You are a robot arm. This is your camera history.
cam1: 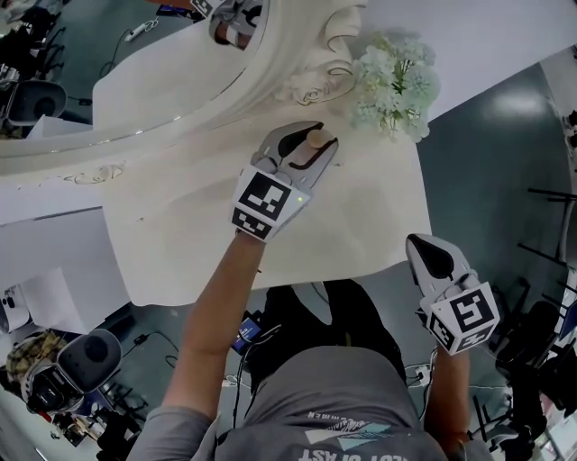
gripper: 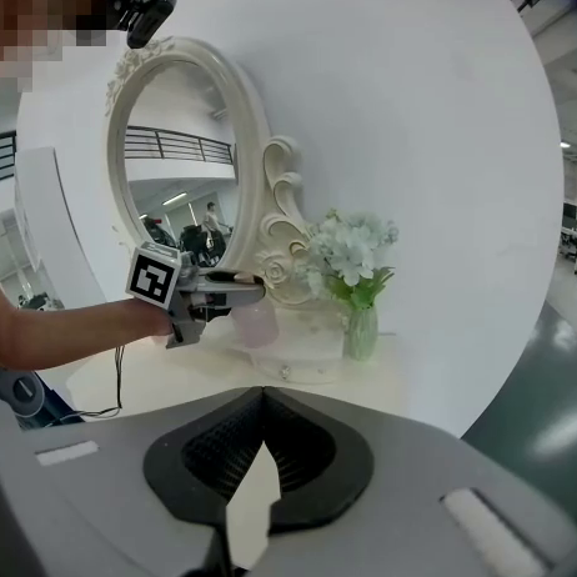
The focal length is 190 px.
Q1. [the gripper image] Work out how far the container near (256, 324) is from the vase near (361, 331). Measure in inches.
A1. 7.3 inches

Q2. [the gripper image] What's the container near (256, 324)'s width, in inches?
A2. 2.7 inches

